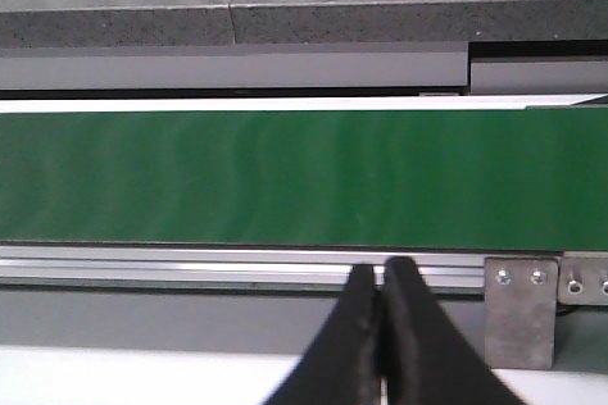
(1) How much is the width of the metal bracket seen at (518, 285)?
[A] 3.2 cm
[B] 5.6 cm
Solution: [A]
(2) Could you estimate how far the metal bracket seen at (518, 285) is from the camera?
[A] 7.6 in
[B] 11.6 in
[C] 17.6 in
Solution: [B]
